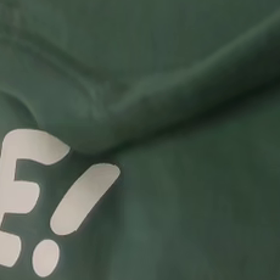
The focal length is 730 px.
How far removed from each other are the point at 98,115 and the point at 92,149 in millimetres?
16

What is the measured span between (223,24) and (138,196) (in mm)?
77

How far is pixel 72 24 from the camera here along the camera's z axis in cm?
34.1

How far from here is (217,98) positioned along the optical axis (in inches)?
10.63

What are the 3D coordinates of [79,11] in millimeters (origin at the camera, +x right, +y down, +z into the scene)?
(-27, -59, 342)

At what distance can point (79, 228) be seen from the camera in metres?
0.280

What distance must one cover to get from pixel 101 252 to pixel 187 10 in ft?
0.348

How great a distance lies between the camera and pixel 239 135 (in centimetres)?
26.2

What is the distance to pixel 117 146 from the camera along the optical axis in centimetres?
28.9

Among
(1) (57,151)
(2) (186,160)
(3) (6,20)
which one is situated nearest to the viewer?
(2) (186,160)

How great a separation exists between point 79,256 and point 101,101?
6.8 cm

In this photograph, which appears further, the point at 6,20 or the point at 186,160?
the point at 6,20

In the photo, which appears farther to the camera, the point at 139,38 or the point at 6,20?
the point at 6,20

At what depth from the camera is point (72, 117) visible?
31.2cm

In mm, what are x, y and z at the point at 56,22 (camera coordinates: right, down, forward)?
(-38, -55, 347)

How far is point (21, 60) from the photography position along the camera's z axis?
0.343 meters

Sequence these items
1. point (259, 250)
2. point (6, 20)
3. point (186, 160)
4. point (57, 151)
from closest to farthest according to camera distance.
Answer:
point (259, 250)
point (186, 160)
point (57, 151)
point (6, 20)

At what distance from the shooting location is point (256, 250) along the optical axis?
235mm

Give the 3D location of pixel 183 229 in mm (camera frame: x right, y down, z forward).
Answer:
(15, 31, 254)

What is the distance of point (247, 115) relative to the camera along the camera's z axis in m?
0.263

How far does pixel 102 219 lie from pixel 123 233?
0.012m

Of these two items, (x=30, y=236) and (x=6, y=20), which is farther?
(x=6, y=20)
